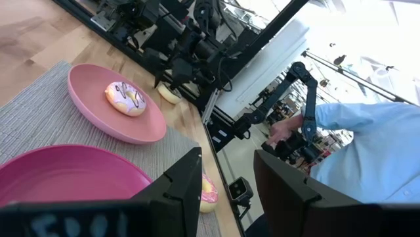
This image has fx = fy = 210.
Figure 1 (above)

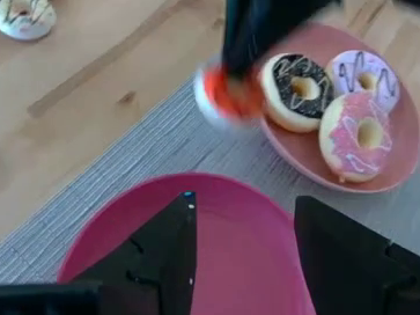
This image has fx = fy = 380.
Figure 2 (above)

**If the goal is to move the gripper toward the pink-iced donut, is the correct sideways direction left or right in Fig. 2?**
right

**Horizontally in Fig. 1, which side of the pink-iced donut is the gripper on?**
right

